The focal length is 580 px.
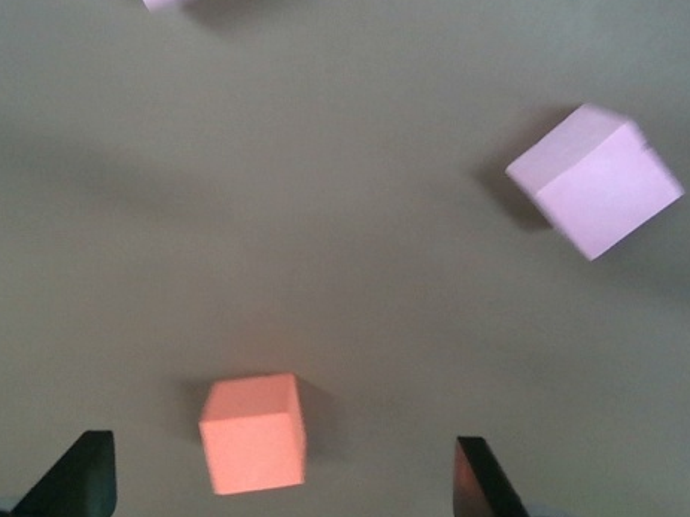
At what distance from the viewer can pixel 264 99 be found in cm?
37.0

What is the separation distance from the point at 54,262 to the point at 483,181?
0.31m

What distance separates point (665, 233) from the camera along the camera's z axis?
418 millimetres

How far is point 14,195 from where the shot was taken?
38.8 cm

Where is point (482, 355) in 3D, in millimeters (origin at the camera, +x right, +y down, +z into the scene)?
(105, 75, 452)

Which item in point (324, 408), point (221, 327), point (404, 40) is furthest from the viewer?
point (324, 408)

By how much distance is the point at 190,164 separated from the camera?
0.39 metres

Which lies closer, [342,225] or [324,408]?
[342,225]

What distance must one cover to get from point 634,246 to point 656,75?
119 millimetres

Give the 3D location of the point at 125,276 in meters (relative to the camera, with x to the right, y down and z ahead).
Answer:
(-0.160, 0.013, 0.415)

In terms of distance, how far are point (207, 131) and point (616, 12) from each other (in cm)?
26.8

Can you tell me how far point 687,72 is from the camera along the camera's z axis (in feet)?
1.23

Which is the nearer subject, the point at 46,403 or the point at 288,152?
the point at 288,152

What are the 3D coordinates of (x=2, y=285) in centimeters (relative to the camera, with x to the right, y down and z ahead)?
(-25.3, 2.0, 41.4)

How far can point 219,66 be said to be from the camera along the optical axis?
361mm

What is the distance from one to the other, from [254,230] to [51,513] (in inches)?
11.77

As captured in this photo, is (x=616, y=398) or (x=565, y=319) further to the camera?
(x=616, y=398)

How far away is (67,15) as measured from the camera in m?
0.34

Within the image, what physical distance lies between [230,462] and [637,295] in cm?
32.2

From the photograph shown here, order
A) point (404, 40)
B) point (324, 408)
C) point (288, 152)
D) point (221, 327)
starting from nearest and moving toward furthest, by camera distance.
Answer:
1. point (404, 40)
2. point (288, 152)
3. point (221, 327)
4. point (324, 408)

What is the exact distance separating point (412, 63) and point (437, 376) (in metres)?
0.24

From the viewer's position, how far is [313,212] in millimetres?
401

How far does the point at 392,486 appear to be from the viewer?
50.1cm
